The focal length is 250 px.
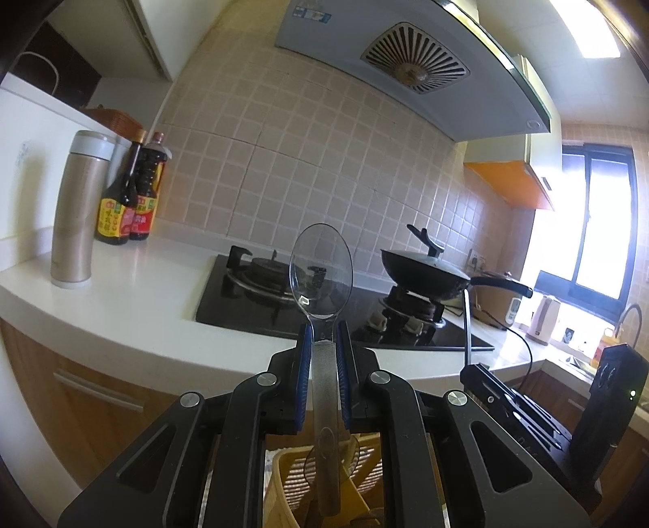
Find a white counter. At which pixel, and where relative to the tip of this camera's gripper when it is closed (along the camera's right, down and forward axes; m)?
(122, 301), offset (-0.263, 0.006, 0.113)

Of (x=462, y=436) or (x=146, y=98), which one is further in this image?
(x=146, y=98)

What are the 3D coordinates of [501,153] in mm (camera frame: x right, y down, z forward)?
(764, -499, 792)

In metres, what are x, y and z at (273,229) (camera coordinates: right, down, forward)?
(-0.167, -0.131, 0.794)

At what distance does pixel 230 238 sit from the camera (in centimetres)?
75.2

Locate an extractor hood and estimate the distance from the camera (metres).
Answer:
(406,69), 0.575 metres

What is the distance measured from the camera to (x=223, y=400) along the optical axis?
0.073 meters

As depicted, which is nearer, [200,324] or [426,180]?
[200,324]

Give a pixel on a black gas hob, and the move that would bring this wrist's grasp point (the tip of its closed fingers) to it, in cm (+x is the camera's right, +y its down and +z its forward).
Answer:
(260, 301), offset (-11.4, 2.1, 30.1)

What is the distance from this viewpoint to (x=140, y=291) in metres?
0.291

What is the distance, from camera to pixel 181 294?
0.341m

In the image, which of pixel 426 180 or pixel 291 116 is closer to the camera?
pixel 291 116

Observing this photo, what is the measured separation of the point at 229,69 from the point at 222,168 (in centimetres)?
37.0

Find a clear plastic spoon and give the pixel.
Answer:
[321, 272]

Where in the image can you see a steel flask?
[77,211]

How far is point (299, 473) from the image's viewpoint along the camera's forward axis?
116 mm

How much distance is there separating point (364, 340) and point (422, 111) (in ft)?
3.127

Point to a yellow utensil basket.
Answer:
(284, 483)

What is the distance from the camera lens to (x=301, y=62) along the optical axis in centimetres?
66.1

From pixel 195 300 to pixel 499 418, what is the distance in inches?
15.35

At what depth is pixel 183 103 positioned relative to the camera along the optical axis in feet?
1.898

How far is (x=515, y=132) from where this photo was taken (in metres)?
0.632

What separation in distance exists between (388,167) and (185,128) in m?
0.735
